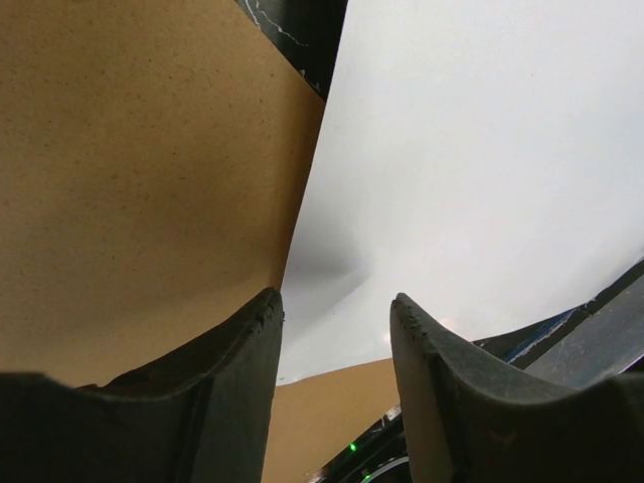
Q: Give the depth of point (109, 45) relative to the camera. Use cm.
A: 9.5 centimetres.
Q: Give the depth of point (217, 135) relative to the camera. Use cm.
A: 11.9 centimetres.
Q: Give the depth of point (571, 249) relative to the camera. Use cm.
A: 26.1 centimetres.
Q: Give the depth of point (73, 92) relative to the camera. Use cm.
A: 9.7 centimetres.
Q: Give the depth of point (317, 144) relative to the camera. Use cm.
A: 13.2 centimetres.
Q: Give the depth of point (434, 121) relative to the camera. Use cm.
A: 14.1 centimetres.
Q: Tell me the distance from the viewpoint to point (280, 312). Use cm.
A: 14.3 centimetres.
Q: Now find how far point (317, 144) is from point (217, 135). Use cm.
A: 3.0 centimetres.
